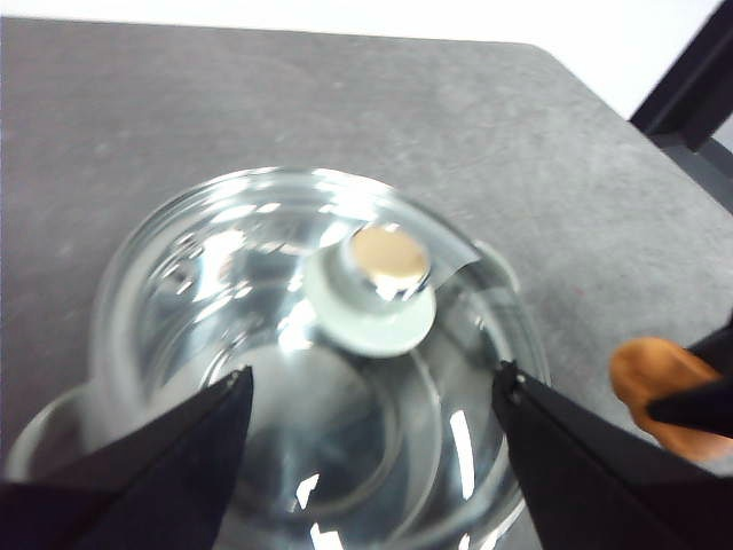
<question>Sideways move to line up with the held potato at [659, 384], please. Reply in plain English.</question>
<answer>To be in line with the held potato at [659, 384], the fingertips should slide 13.8 centimetres right.</answer>
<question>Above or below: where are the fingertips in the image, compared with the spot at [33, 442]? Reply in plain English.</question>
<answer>The fingertips appear above the spot at [33, 442] in the image.</answer>
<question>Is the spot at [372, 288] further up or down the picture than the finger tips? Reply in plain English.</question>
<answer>The spot at [372, 288] is further up in the picture.</answer>
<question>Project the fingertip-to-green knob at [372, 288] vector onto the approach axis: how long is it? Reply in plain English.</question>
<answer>Counting only the direction the gripper points, the green knob at [372, 288] is ahead of the jaw tips by 9.9 centimetres.</answer>
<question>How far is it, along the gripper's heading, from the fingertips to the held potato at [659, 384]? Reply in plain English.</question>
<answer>To be level with the held potato at [659, 384], the gripper must still advance 10.5 centimetres.</answer>
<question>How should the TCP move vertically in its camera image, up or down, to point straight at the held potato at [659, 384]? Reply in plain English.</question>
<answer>Seen from the hand camera, aiming at the held potato at [659, 384] calls for a shift down.</answer>
